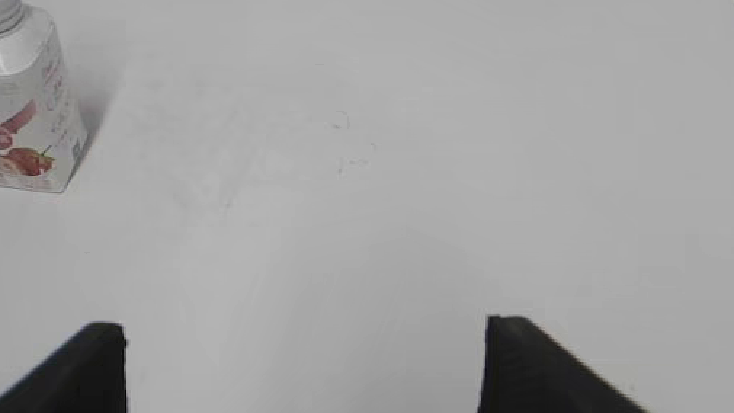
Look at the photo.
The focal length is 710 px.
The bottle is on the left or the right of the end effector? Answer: Left, no doubt.
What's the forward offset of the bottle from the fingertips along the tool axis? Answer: Approximately 272 mm.
